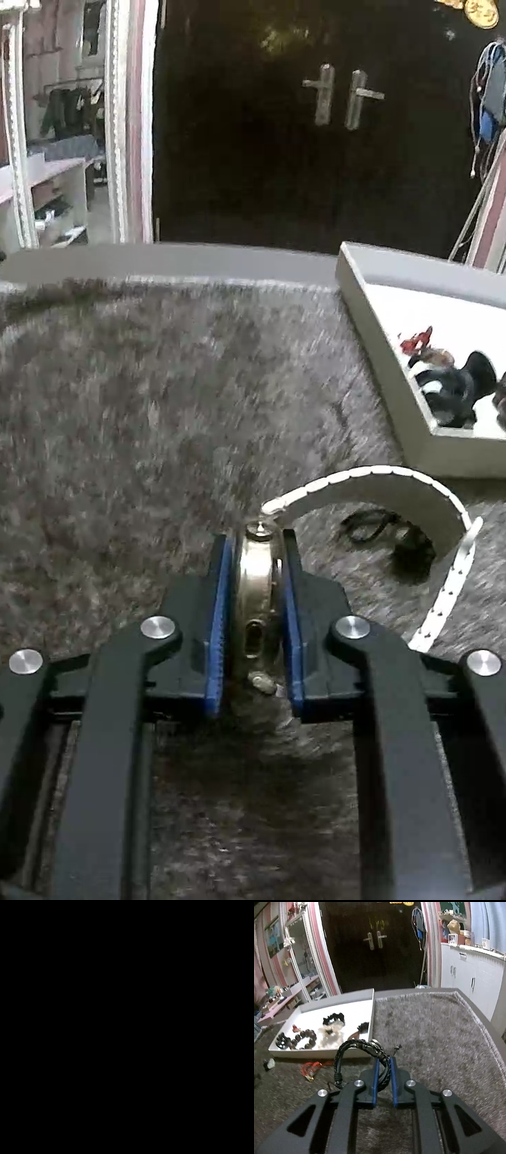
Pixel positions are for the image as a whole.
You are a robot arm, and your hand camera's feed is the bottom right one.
What distance separates the black scrunchie located at [333, 1018] from the camera, in mm? 325 millimetres
State how much farther from the camera the spot at pixel [378, 948] is than the white fabric flower located at [329, 1035]. (Unit: mm) 1152 millimetres
Please determine whether the spot at pixel [290, 1083] is closer to the camera than the spot at pixel [391, 1065]. (Y/N) N
What's the distance from my viewpoint to the spot at pixel [483, 1054], in mm? 170 millimetres
What's the range from the camera to the spot at pixel [335, 1007], in mm? 403 millimetres
I need to know: is the spot at pixel [448, 1017] nearer the camera than the spot at pixel [362, 1079] is? (Y/N) N
